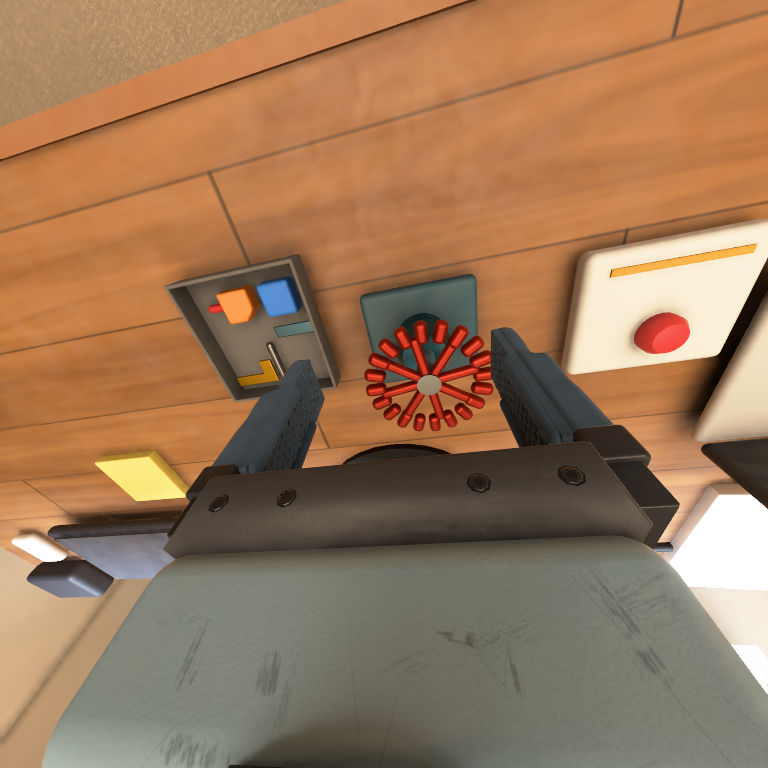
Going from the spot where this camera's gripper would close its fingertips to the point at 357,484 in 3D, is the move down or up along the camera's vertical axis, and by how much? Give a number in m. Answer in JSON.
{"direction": "down", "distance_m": 0.032}

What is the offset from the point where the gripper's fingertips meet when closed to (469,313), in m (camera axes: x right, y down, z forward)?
(0.080, -0.064, 0.137)

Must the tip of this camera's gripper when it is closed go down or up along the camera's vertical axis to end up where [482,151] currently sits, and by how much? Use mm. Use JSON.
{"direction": "up", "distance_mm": 187}

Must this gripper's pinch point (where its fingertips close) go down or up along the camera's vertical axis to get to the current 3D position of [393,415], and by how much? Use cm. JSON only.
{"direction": "down", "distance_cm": 3.7}

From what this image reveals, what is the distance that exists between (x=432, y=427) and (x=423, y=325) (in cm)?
9.9

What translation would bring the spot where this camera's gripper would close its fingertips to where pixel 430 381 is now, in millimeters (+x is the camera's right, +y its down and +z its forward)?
(29, 7, 75)

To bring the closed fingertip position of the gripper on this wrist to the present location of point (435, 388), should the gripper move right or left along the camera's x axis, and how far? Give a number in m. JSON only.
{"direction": "right", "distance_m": 0.034}

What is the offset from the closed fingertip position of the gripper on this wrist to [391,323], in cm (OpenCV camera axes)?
(-0.1, -5.6, 14.8)

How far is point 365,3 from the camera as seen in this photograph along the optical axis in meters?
0.19

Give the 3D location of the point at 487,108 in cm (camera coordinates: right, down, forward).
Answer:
(8.2, -21.8, 22.1)

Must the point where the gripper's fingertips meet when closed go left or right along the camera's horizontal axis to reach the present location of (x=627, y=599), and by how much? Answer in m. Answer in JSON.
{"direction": "right", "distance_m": 0.024}

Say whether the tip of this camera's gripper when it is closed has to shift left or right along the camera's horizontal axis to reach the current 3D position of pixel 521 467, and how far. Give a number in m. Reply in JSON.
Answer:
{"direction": "right", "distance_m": 0.020}

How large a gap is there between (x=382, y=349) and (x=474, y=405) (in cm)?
9.3

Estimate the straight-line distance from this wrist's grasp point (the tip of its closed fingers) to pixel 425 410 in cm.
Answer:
25.0

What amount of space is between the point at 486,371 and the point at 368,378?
0.09 m

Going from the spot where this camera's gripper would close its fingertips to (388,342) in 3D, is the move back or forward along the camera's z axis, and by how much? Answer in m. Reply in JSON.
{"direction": "forward", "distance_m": 0.060}

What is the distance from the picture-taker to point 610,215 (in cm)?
25.6

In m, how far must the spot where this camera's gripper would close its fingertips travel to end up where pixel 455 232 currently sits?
0.19

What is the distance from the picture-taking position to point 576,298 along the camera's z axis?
0.914ft

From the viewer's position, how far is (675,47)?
0.652 feet
